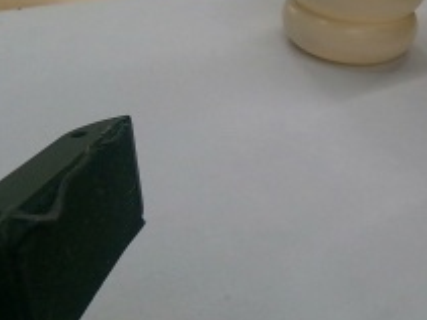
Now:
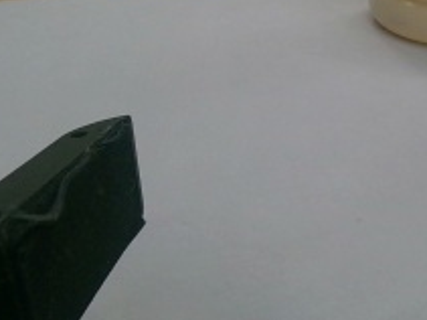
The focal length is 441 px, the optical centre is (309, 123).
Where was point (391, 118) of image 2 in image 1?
[293, 157]
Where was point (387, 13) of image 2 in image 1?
[300, 31]
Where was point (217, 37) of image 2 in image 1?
[109, 65]
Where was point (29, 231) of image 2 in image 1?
on the gripper
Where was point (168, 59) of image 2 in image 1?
[45, 96]
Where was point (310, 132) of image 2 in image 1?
[196, 181]
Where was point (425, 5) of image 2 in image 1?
[339, 22]
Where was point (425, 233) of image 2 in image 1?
[312, 306]
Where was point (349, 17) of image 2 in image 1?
[264, 34]
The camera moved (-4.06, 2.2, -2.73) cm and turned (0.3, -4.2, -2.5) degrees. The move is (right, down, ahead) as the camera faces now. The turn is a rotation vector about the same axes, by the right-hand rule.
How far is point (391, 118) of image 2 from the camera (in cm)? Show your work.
In image 1: (293, 157)
Lens distortion: small
Without the rotation = (293, 157) rotated by (-0.3, 4.2, 2.5) degrees = (324, 159)
Disparity in x = 324 - 391 = -67 px
Pixels from centre = 324 - 309 = 15 px
Depth = (focal length * move right - pixels from centre * move ahead) / disparity = (441 * (-4.06) - 15 * (-2.73)) / (-67) = (-1790.46 - (-40.95)) / (-67) = -1749.51 / (-67) = 26.1 cm
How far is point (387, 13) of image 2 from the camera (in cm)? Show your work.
In image 1: (300, 31)
Lens distortion: small
Without the rotation = (300, 31) rotated by (-0.3, 4.2, 2.5) degrees = (336, 34)
Disparity in x = 336 - 387 = -51 px
Pixels from centre = 336 - 309 = 27 px
Depth = (focal length * move right - pixels from centre * move ahead) / disparity = (441 * (-4.06) - 27 * (-2.73)) / (-51) = (-1790.46 - (-73.71)) / (-51) = -1716.75 / (-51) = 33.7 cm
